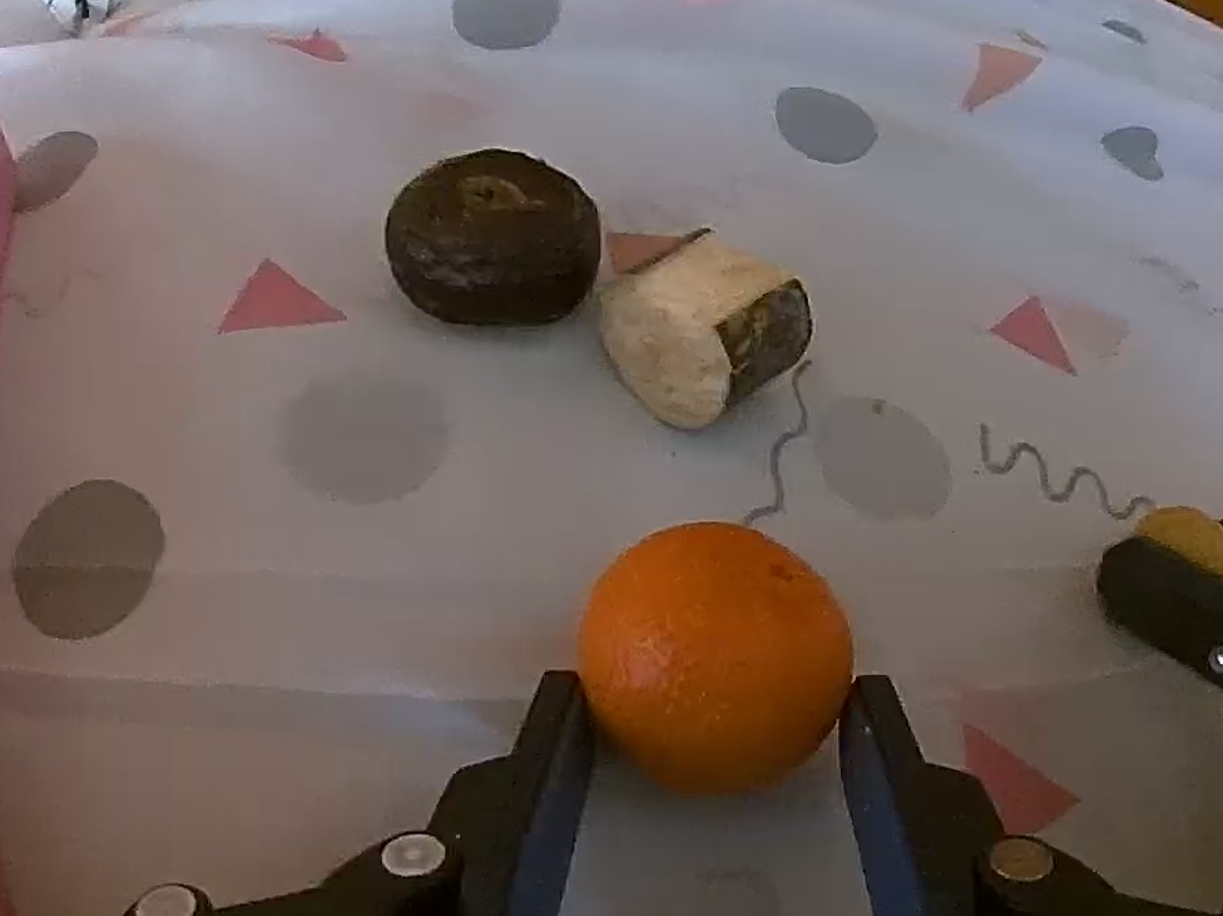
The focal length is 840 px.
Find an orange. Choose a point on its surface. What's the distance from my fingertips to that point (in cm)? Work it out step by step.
Where the fingertips would meet: pixel (708, 692), depth ≈ 13.1 cm
Orange: pixel (715, 659), depth ≈ 10.2 cm
Forward = object depth - fingertip depth = 10.2 - 13.1 = -2.9 cm
Right of the fingertips ≈ 0.1 cm
Down from the fingertips ≈ -1.2 cm
Distance = √(forward² + right² + down²) = √((-2.9)² + 0.1² + (-1.2)²) = 3.1 cm
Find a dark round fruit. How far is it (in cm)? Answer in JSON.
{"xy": [495, 238], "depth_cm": 15.0}
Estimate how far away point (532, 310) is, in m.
0.155
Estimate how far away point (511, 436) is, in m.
0.149
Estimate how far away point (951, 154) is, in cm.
23.9
